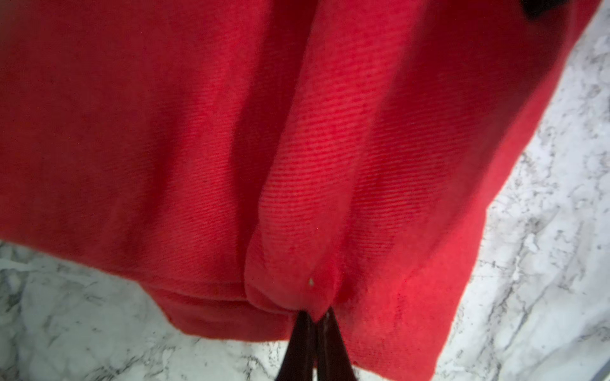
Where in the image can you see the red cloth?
(296,198)

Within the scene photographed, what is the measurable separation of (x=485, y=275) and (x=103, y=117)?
0.195 metres

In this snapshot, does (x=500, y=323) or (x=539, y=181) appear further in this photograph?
(x=500, y=323)

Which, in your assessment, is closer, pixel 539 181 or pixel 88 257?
pixel 88 257

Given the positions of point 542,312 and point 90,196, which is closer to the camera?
point 90,196

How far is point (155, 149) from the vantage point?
3.15 inches

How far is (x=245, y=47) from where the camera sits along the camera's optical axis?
72 mm

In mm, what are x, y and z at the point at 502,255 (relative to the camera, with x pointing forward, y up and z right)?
(120, -32, 108)

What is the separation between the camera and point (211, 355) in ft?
0.397

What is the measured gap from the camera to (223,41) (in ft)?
0.233

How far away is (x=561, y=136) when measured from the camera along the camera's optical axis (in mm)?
106

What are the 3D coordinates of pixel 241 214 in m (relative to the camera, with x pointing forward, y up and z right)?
(0.089, -0.008, -0.029)

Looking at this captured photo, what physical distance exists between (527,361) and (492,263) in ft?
0.275

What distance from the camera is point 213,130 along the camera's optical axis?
7.8cm

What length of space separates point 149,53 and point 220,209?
56 mm

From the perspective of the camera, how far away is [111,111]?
7.7 cm

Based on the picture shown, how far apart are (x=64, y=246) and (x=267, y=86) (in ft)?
0.342

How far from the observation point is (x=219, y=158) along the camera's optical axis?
0.263 ft
